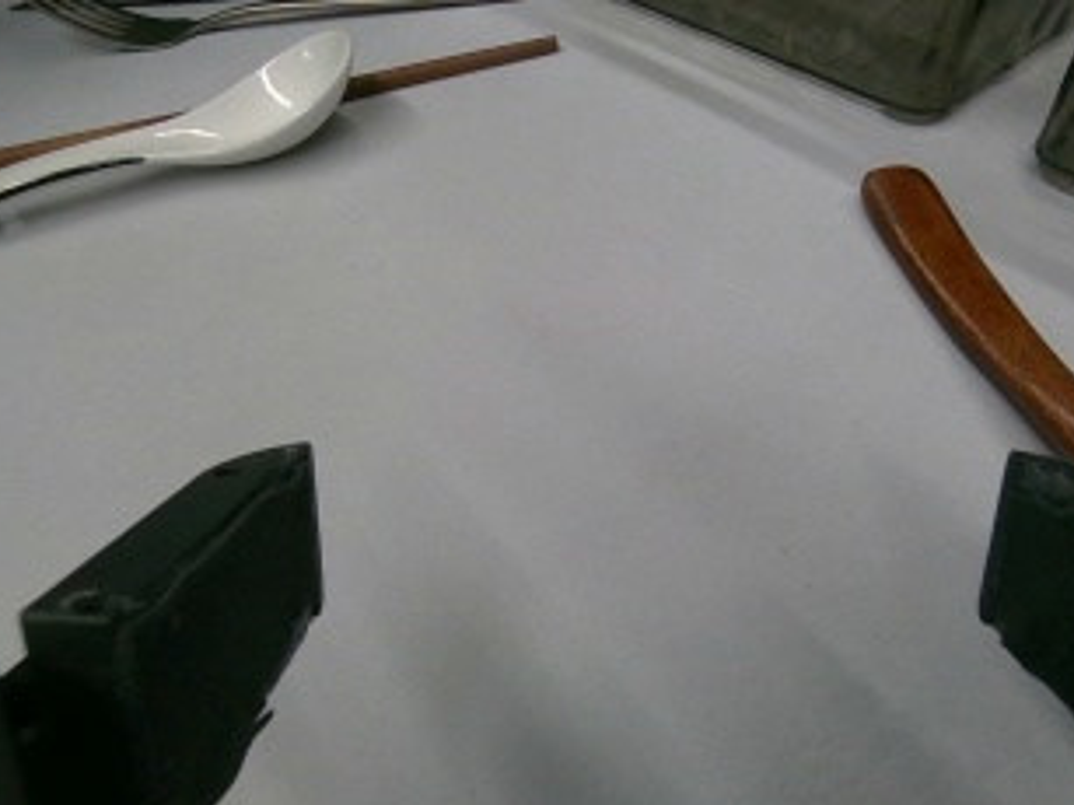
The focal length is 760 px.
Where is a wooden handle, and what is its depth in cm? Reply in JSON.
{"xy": [963, 292], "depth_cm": 15.8}
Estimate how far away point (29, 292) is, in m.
0.201
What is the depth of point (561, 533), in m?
0.139
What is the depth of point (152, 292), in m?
0.195
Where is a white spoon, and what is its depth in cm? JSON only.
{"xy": [278, 103], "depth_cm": 21.9}
